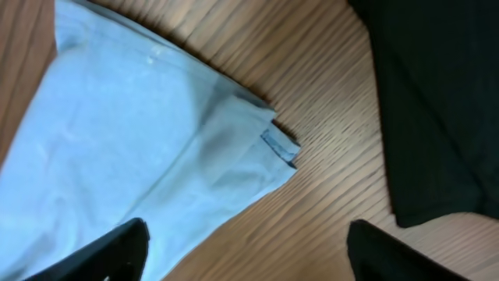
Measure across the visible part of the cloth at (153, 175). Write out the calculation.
Real size ≈ 18.7 cm
Edges: (18, 132), (247, 206)
Size in the image = √((247 − 18)² + (206 − 132)²) = 241 px
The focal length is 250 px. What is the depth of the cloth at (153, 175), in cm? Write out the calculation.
Depth = focal length × real size / size in the image = 250 × 18.7 / 241 = 19.4 cm
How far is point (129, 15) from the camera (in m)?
0.152
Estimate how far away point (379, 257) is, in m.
0.073
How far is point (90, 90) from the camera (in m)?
0.173
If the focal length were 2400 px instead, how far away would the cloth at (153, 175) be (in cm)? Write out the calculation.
Depth = focal length × real size / size in the image = 2400 × 18.7 / 241 = 186.2 cm
